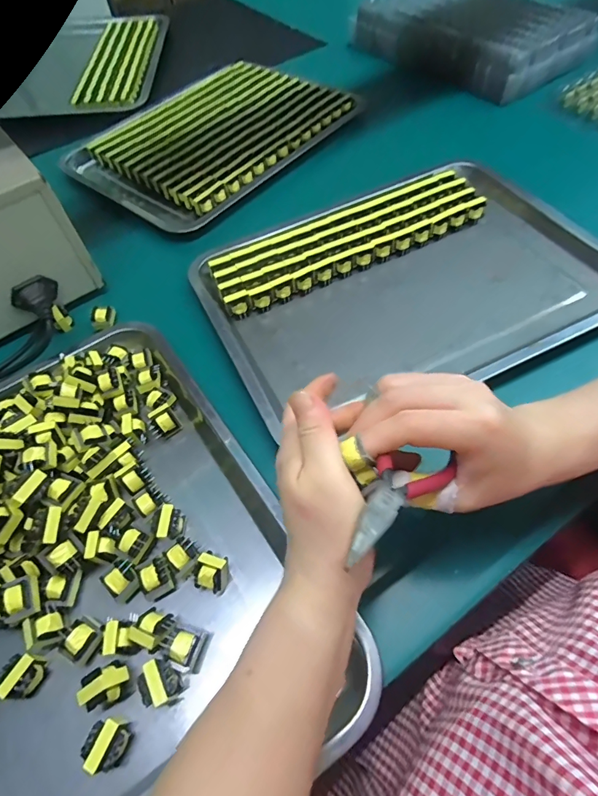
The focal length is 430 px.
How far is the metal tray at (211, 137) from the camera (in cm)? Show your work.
Endpoints: (62, 169), (359, 103)
True size ≈ 45.0 cm
Apparent size = √((359 - 62)² + (169 - 103)²) = 304 px
Depth = focal length · true size / apparent size = 430 · 45.0 / 304 = 63.7 cm
